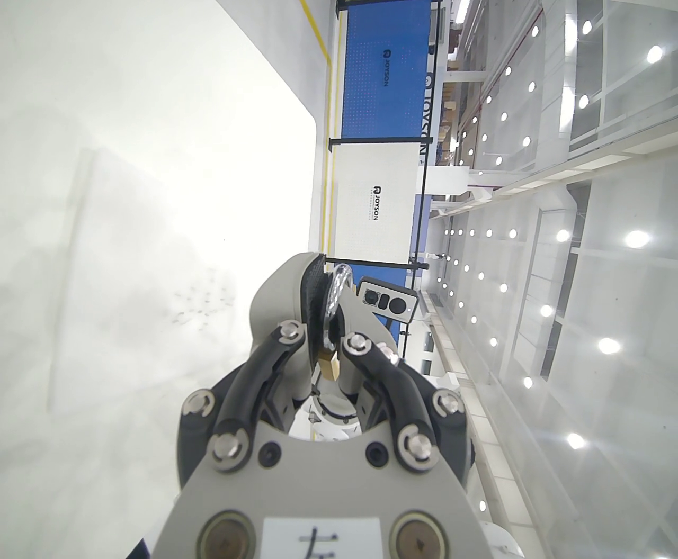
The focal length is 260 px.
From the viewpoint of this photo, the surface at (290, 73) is 1873 millimeters away.
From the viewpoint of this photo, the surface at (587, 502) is 3369 millimeters away.
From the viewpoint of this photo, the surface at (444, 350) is 6680 millimeters away.
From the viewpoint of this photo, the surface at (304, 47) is 2002 millimeters away.
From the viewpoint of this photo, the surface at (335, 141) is 2981 millimeters away.
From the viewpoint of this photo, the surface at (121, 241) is 201 millimeters away.
